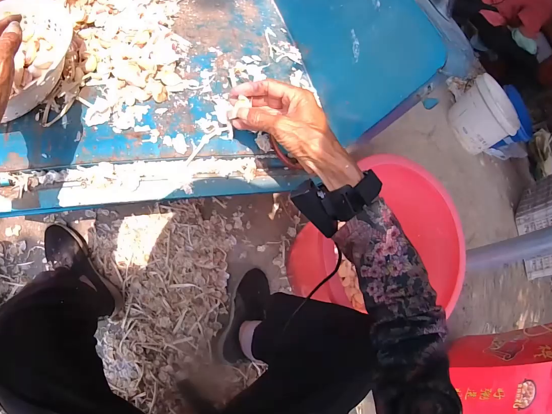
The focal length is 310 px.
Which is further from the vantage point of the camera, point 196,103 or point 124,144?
point 196,103

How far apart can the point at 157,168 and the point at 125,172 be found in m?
0.041

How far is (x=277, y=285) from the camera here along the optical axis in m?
0.778

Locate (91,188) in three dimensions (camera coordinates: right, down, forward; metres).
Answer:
(-0.216, -0.023, 0.322)

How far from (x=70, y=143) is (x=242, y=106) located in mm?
214

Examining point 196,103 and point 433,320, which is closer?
point 433,320

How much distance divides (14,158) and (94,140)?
10.7cm

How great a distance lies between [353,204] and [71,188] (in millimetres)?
322

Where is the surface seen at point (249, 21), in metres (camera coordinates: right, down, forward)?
(-0.032, -0.345, 0.507)

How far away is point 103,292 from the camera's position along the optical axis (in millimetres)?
537

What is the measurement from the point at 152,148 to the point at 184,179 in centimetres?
5.6

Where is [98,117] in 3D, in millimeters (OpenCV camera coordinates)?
(-220, -117, 337)

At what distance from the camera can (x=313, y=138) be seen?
0.999ft

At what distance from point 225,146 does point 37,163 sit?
24.1cm

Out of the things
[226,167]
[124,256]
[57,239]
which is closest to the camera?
[226,167]

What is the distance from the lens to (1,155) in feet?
0.867

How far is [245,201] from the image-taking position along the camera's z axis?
0.817 meters

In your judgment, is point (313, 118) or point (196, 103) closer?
point (313, 118)

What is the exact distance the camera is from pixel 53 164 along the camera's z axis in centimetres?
29.7

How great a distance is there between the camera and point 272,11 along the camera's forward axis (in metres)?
0.543

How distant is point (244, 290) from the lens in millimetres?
709

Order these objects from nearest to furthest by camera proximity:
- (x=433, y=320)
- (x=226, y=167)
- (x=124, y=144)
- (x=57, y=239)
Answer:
(x=433, y=320) → (x=124, y=144) → (x=226, y=167) → (x=57, y=239)

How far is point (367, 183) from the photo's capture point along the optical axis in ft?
1.015
